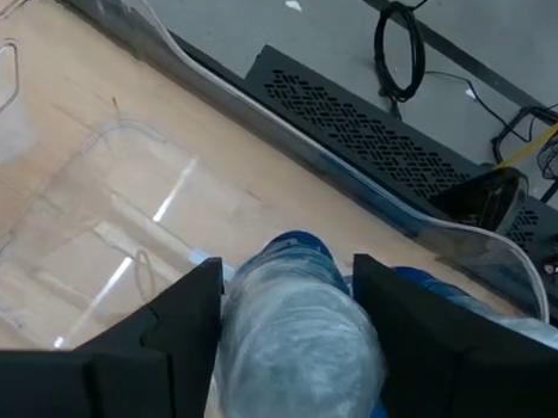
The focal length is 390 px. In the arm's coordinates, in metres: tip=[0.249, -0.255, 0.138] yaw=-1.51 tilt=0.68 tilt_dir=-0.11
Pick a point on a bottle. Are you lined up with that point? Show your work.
Bottle: pixel (302, 334)
Going straight down, the gripper lands at: (283, 271)
Error right in the picture ≈ -0.005 m (measured in the arm's xy plane; from this camera angle, the point appears right of the landing spot)
Error up in the picture ≈ -0.017 m
Picture right, in the arm's axes = (cos(yaw), sin(yaw)) = (cos(-1.51), sin(-1.51)) = (0.061, -0.998)
Picture up, in the arm's axes = (-sin(yaw), cos(yaw)) = (0.998, 0.061)
Move = error right × picture right + error up × picture up = -0.005 × (0.061, -0.998) + (-0.017) × (0.998, 0.061) = (-0.017, 0.004) m
Goal = tip + move = (0.249, -0.255) + (-0.017, 0.004) = (0.232, -0.251) m
Distance to move = √((-0.017)² + 0.004²) = 0.017 m
Lined up (within 0.02 m)? 0.017 < 0.02, so yes
